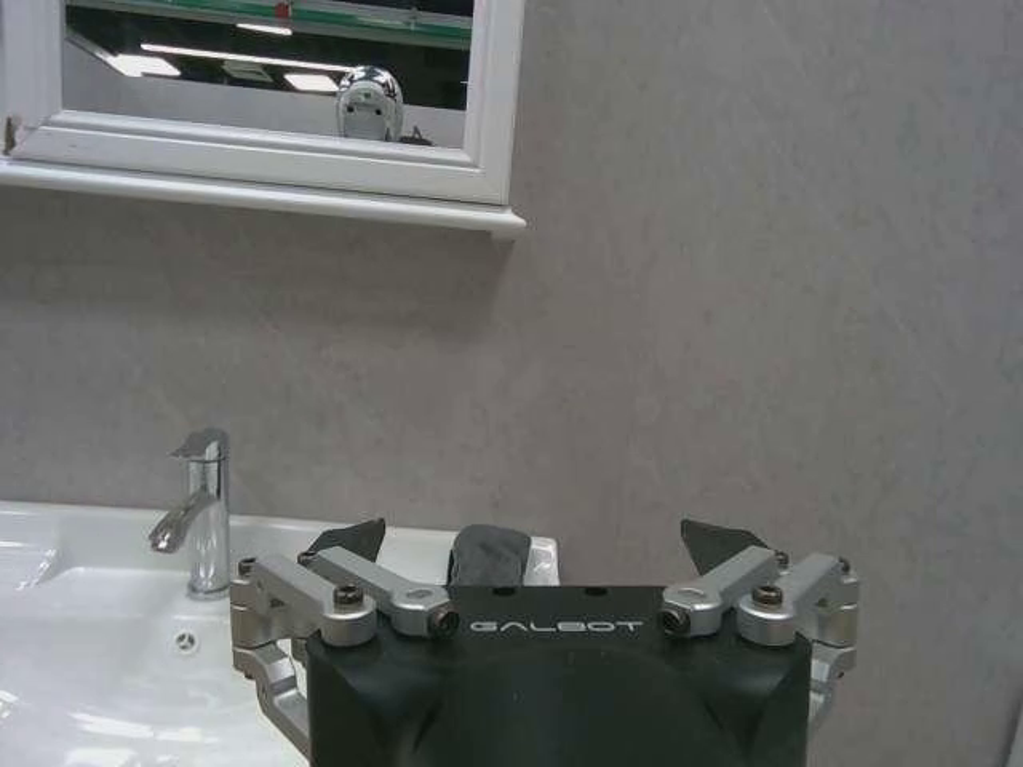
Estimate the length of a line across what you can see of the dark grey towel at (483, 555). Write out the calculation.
Real size ≈ 8.8 cm
Edges: (451, 555), (528, 555)
Apparent size = 528 − 451 = 77 px
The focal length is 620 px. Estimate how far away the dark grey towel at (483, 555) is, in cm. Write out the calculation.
Distance from the camera = focal length × real size ÷ apparent size = 620 × 8.8 ÷ 77 = 70.9 cm
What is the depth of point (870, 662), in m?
0.847
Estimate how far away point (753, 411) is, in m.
0.765
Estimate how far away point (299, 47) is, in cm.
62.3
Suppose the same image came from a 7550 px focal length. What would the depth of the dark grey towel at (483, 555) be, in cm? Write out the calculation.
Distance from the camera = focal length × real size ÷ apparent size = 7550 × 8.8 ÷ 77 = 862.9 cm
